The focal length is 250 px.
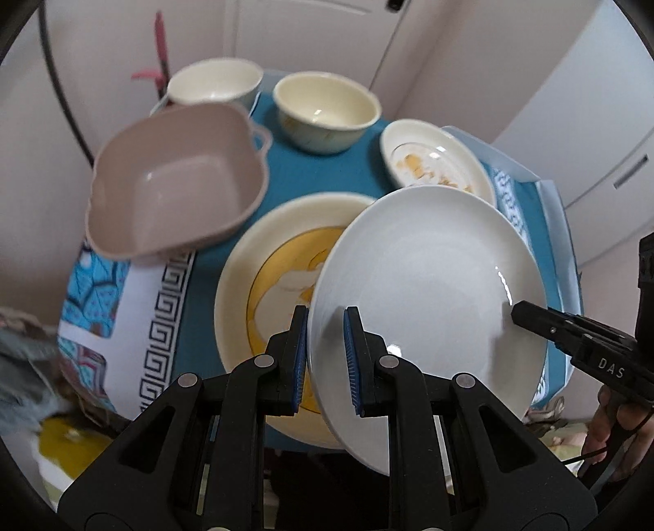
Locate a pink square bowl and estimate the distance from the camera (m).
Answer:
[176,180], 0.222 m

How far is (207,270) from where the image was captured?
20.4 cm

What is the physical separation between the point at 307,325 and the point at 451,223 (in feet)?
0.40

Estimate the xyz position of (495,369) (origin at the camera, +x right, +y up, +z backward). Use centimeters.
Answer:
(12.8, -8.5, -14.4)

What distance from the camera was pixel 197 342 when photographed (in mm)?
177

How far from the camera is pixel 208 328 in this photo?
185mm

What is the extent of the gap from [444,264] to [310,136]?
18.3 cm

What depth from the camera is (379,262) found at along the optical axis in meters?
0.15

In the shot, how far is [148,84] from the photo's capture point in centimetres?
51.5

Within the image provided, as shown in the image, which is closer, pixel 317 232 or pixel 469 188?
pixel 317 232

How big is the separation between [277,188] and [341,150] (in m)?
0.09

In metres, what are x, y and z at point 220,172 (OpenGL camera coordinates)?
(-0.110, 0.088, -0.234)

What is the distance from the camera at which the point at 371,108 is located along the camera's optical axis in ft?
0.84

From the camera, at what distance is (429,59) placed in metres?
0.82

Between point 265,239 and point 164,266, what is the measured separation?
0.10 metres

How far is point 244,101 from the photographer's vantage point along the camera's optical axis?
0.790 ft

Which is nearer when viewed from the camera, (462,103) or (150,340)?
(150,340)

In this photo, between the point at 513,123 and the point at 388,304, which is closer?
the point at 388,304
